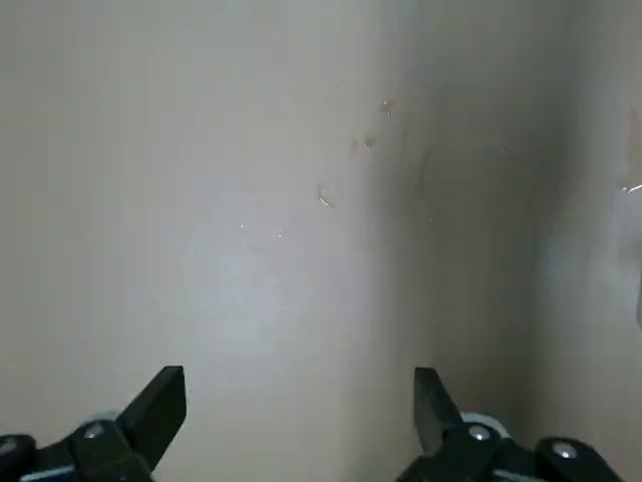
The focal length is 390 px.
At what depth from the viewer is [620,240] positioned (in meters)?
0.569

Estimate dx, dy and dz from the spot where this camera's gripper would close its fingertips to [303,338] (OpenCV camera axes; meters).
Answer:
(-0.022, 0.092, 0.447)

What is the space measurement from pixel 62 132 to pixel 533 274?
2.379ft

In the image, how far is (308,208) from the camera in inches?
22.53

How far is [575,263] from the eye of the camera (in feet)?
1.889

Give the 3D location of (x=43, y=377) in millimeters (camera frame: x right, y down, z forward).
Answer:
(-450, 210, 622)

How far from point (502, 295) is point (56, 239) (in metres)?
0.681

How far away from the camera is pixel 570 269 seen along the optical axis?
0.577 metres

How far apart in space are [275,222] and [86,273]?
30.4 cm

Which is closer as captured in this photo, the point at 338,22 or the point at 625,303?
the point at 338,22

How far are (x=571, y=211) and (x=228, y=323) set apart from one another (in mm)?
539

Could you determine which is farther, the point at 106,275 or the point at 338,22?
the point at 106,275

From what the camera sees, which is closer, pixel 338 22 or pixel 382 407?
pixel 338 22

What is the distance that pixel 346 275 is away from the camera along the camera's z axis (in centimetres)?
58.6

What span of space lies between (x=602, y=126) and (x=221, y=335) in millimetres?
637

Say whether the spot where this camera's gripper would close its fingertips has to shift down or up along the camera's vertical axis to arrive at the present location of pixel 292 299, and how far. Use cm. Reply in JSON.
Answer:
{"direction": "down", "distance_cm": 3.0}

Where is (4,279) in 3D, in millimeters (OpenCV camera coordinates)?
(-493, 51, 598)

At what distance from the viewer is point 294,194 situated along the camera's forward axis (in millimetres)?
570

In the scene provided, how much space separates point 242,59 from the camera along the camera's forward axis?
54.2cm

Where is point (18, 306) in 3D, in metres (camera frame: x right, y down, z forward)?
(-0.477, 0.094, 0.604)

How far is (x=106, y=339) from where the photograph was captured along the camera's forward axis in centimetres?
61.0

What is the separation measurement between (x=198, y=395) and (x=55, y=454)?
1.878 feet

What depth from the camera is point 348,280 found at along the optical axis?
23.13 inches

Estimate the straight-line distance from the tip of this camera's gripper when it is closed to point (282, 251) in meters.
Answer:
0.432

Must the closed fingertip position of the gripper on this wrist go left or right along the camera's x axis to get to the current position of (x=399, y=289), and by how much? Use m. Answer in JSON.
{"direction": "right", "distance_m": 0.124}
